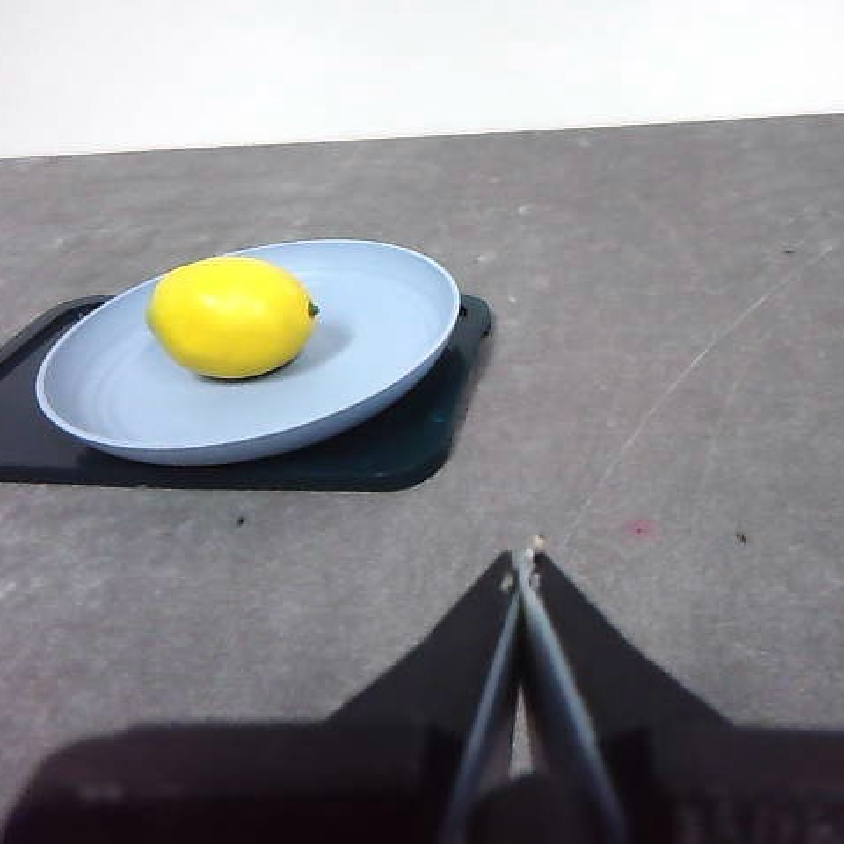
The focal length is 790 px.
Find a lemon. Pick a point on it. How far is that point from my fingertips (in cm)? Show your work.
Where the fingertips would meet: at (528, 610), depth ≈ 12.3 cm
Lemon: at (232, 315), depth ≈ 36.0 cm
Forward = object depth - fingertip depth = 36.0 - 12.3 = 23.7 cm
Right of the fingertips ≈ -13.2 cm
Down from the fingertips ≈ -7.7 cm
Straight-line distance = √(forward² + right² + down²) = √(23.7² + (-13.2)² + (-7.7)²) = 28.2 cm
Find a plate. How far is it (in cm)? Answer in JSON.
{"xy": [111, 387], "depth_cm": 38.7}
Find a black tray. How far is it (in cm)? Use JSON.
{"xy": [2, 438], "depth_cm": 37.4}
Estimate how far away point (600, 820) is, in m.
0.074
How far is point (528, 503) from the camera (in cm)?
31.6
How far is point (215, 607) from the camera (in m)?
0.285
